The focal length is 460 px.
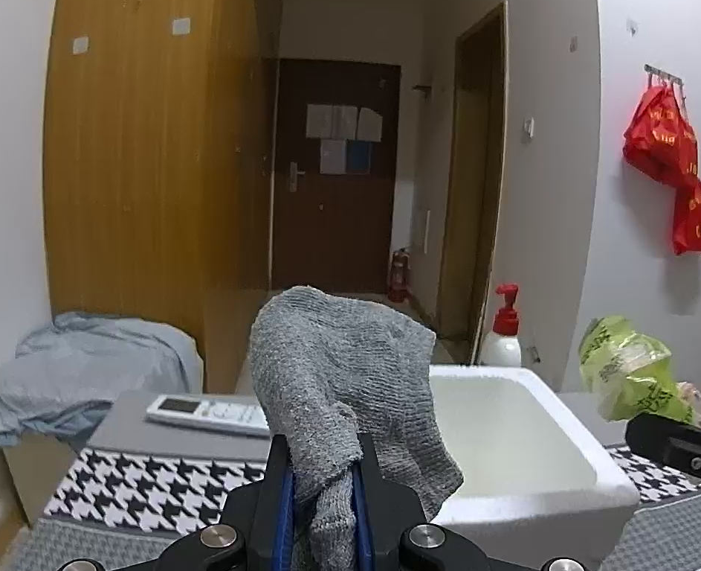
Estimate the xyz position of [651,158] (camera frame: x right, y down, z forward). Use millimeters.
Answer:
(1019, -452, 1265)

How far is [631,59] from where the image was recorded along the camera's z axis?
125.7cm

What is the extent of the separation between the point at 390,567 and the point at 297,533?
0.04 meters

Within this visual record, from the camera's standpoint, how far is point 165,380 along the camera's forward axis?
1.23 metres

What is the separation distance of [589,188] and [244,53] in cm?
159.3

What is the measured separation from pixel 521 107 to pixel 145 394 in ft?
6.44

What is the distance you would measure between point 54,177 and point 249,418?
1.29 m

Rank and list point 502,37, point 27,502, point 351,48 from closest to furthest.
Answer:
point 27,502
point 502,37
point 351,48

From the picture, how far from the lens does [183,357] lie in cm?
136.6

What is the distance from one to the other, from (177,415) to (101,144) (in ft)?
3.84

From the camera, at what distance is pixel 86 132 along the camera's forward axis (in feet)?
4.19

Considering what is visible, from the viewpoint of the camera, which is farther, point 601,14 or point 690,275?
point 690,275

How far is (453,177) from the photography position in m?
2.87

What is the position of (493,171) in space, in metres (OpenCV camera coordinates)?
(0.775, -0.621, 2.340)

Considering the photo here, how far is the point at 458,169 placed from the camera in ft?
9.36

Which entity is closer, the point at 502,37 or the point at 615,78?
the point at 615,78

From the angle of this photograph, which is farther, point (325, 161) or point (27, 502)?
point (325, 161)

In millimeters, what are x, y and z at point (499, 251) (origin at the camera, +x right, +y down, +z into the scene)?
(737, -173, 2178)

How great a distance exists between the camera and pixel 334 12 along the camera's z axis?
3552mm

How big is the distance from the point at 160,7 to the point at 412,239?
3.00 m

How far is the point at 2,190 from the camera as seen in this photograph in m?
1.06

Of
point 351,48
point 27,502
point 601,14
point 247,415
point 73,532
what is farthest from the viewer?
point 351,48

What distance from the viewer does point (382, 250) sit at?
161.38 inches
